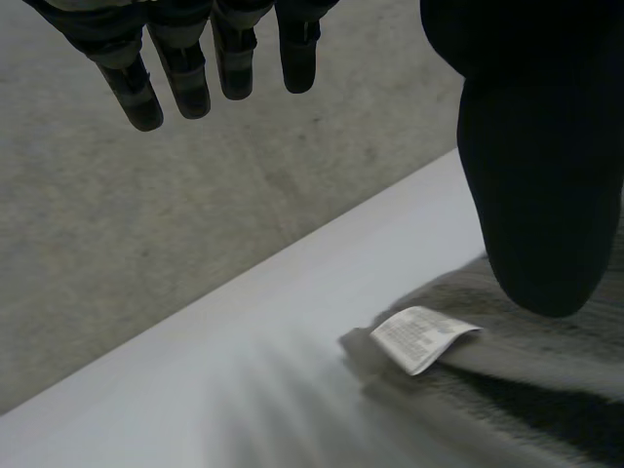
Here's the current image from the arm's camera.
In this picture, how far from the camera is pixel (92, 410)? Report lengths in inches.
=> About 16.5 inches
How much distance separates the camera from pixel (318, 155)? Report lengths in inches.
=> About 26.2 inches
Distance of pixel (312, 101) from the lens? Report lengths in inches.
=> About 25.7 inches
